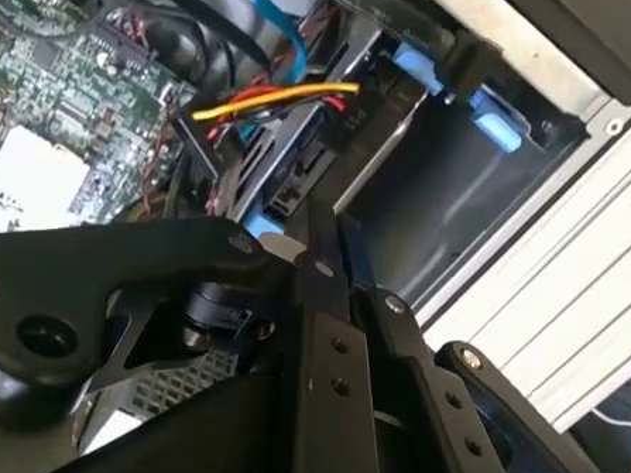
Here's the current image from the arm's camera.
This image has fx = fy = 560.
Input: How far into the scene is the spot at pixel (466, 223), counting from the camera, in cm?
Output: 20.8 centimeters
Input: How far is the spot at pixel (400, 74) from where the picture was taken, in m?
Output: 0.171 meters
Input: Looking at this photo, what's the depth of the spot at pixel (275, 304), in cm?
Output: 10.7 centimeters
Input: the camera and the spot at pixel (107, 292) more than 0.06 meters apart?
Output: yes
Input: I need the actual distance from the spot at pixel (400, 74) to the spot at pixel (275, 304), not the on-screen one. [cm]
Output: 9.5 centimeters
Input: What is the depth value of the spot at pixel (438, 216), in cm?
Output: 22.7 centimeters
